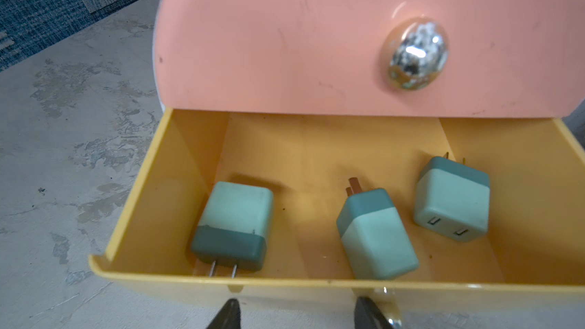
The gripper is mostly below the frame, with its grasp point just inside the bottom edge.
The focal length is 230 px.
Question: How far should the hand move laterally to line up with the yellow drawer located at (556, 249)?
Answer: For the fingers to line up with the yellow drawer, the hand should shift 13.7 centimetres right.

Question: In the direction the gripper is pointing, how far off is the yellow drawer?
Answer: The axial distance from the jaws to the yellow drawer is 3.4 centimetres.

